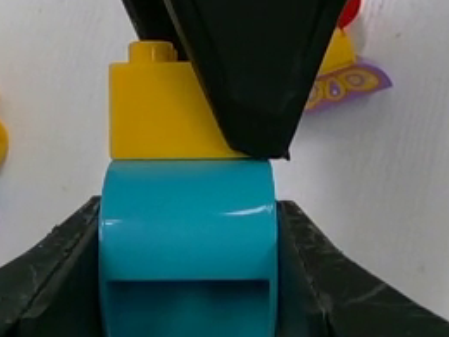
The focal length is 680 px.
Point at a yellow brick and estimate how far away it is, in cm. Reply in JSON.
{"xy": [161, 113], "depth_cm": 13.4}
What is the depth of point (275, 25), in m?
0.124
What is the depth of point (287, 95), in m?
0.128
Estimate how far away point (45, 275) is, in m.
0.098
